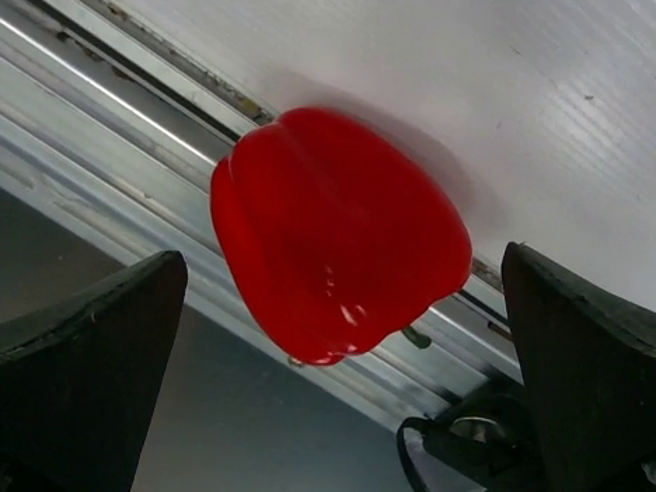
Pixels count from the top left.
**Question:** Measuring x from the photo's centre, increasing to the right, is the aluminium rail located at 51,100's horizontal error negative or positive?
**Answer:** Negative

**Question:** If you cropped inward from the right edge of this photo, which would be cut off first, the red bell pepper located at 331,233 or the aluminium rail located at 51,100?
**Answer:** The red bell pepper

